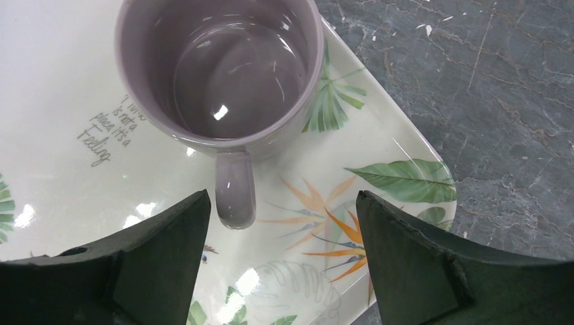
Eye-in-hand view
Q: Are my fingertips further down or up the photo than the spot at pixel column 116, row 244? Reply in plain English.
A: The fingertips are further up in the photo.
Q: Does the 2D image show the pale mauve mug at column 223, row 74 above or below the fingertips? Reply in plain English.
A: The pale mauve mug at column 223, row 74 appears above the fingertips in the 2D image.
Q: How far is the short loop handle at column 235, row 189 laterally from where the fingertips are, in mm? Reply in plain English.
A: To be in line with the short loop handle at column 235, row 189, the fingertips should slide 22 mm left.
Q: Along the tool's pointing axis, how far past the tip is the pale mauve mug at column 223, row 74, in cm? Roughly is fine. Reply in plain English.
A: The remaining forward travel before the fingers are even with the pale mauve mug at column 223, row 74 is 8 cm.
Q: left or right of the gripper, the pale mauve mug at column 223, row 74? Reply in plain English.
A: With respect to the fingers, the pale mauve mug at column 223, row 74 is located on the left.
